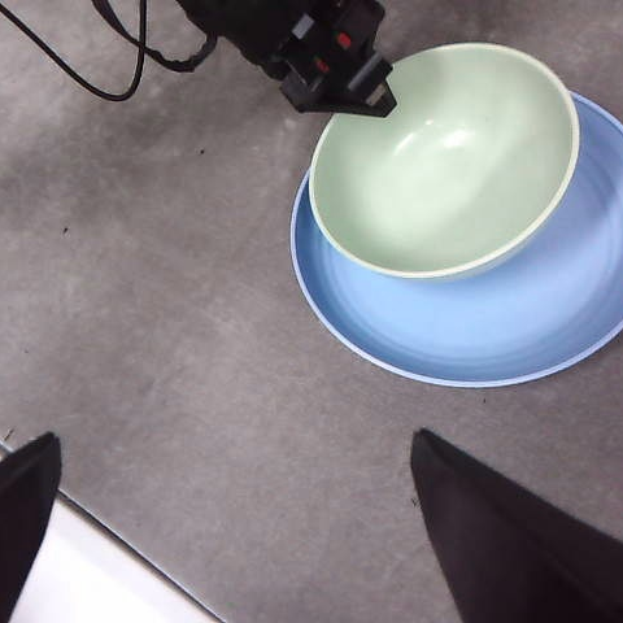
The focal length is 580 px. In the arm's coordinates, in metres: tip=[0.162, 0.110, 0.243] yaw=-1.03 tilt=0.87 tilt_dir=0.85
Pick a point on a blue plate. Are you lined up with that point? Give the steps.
Blue plate: pixel (521, 321)
Where the gripper would land if lowered vertically: (374, 536)
Gap right in the image ~ 0.091 m
Gap up in the image ~ 0.111 m
Image right, in the arm's axes = (cos(yaw), sin(yaw)) = (cos(-1.03), sin(-1.03)) = (0.515, -0.857)
Image up, in the arm's axes = (-sin(yaw), cos(yaw)) = (0.857, 0.515)
Move = gap right * image right + gap up * image up = 0.091 * (0.515, -0.857) + 0.111 * (0.857, 0.515) = (0.142, -0.021) m
Goal = tip + move = (0.162, 0.110) + (0.142, -0.021) = (0.304, 0.089) m
Length of the move = sqrt(0.142**2 + (-0.021)**2) = 0.144 m
Lined up (within 0.02 m)? 0.144 >= 0.02, so no
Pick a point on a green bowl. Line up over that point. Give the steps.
Green bowl: pixel (431, 191)
Where the gripper would land if lowered vertically: (374, 536)
Gap right in the image ~ 0.055 m
Gap up in the image ~ 0.197 m
Image right, in the arm's axes = (cos(yaw), sin(yaw)) = (cos(-1.03), sin(-1.03)) = (0.515, -0.857)
Image up, in the arm's axes = (-sin(yaw), cos(yaw)) = (0.857, 0.515)
Move = gap right * image right + gap up * image up = 0.055 * (0.515, -0.857) + 0.197 * (0.857, 0.515) = (0.197, 0.054) m
Goal = tip + move = (0.162, 0.110) + (0.197, 0.054) = (0.359, 0.164) m
Length of the move = sqrt(0.197**2 + 0.054**2) = 0.204 m
Lined up before moving (within 0.02 m)? 0.204 >= 0.02, so no
